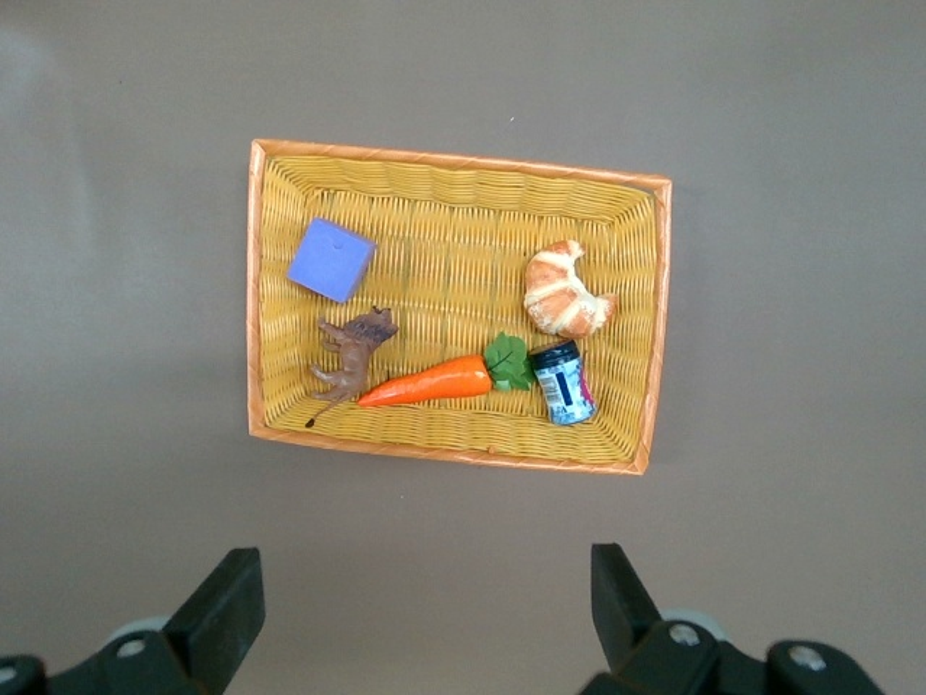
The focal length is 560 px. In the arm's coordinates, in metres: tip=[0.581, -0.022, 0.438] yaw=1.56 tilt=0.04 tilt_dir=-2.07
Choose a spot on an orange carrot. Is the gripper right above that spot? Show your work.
Orange carrot: pixel (460, 377)
Spot straight below the gripper: (467, 371)
Error right in the picture ≈ -0.007 m
Error up in the picture ≈ -0.006 m
Picture right, in the arm's axes = (cos(yaw), sin(yaw)) = (cos(1.56), sin(1.56)) = (0.011, 1.000)
Picture up, in the arm's axes = (-sin(yaw), cos(yaw)) = (-1.000, 0.011)
Move = error right · picture right + error up · picture up = -0.007 · (0.011, 1.000) + (-0.006) · (-1.000, 0.011) = (0.006, -0.007) m
Goal = tip + move = (0.581, -0.022) + (0.006, -0.007) = (0.587, -0.029) m
Length of the move = √(0.006² + (-0.007)²) = 0.009 m
Lined up (within 0.02 m)? 0.009 < 0.02, so yes
